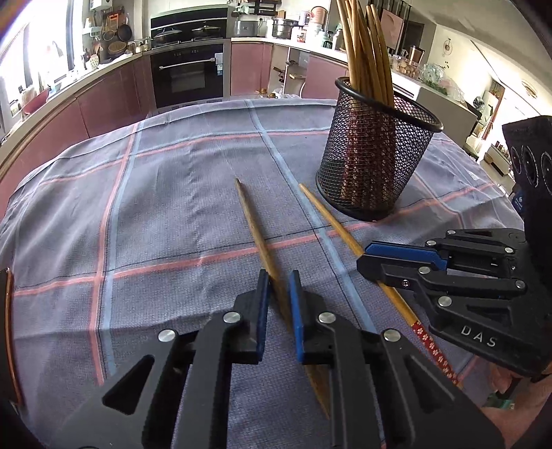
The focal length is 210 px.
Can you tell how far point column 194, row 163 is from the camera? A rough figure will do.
0.19 m

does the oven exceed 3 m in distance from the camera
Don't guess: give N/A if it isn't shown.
No

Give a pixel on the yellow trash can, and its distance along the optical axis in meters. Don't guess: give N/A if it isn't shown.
N/A

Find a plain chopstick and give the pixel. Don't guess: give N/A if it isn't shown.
column 255, row 225

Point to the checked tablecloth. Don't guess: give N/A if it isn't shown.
column 155, row 207

